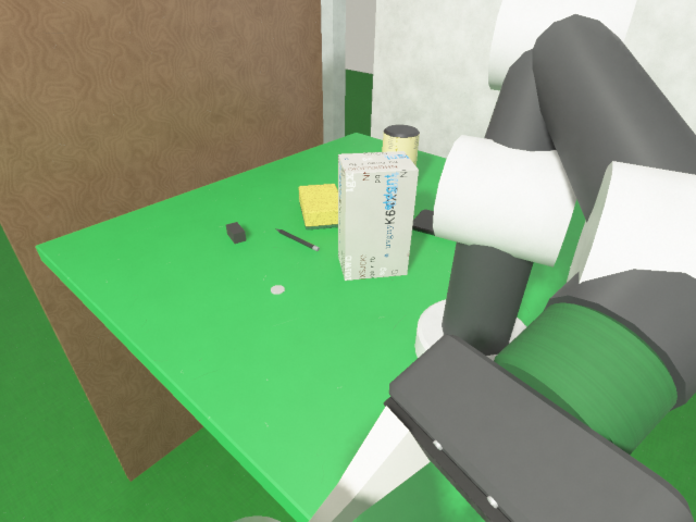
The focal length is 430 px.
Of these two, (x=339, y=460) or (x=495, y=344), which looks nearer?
(x=339, y=460)

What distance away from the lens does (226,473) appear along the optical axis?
4.032ft

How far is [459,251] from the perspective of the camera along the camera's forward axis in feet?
1.346

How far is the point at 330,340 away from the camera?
0.512 metres

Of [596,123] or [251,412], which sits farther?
[251,412]

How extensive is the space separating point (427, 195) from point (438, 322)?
16.12 inches

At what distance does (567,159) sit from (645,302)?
0.478 feet

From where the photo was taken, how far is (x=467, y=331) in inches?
17.21

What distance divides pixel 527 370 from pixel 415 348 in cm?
30.0

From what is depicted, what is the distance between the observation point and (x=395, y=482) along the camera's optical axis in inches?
8.87

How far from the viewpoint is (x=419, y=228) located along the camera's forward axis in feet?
2.368

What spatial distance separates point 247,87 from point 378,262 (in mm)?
638

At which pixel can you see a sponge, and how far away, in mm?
(319, 206), 725 mm

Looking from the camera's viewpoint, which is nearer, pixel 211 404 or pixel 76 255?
pixel 211 404

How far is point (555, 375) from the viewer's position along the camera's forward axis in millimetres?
187

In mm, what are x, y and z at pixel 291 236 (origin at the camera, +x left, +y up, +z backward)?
(90, 39, -696)

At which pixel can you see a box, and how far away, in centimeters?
[375, 213], 55.7 centimeters

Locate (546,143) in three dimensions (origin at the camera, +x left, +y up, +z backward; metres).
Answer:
(-0.164, 0.098, -0.358)

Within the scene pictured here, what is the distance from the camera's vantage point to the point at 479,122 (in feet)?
3.291
